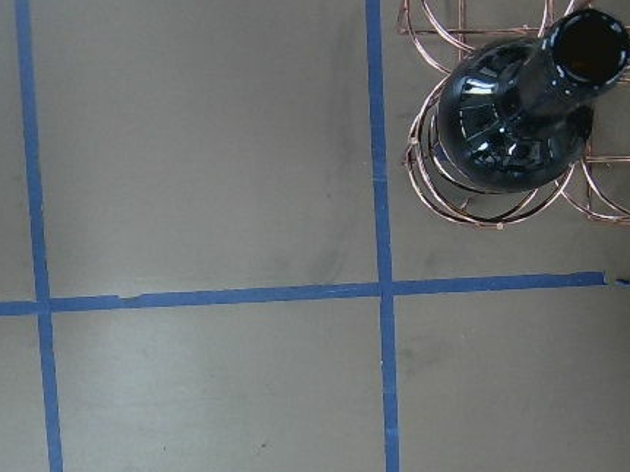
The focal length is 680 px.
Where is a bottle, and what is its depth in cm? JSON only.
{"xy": [515, 103], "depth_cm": 27.2}
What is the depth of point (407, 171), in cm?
47.1
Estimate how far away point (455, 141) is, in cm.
31.2
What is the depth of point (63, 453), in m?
0.490
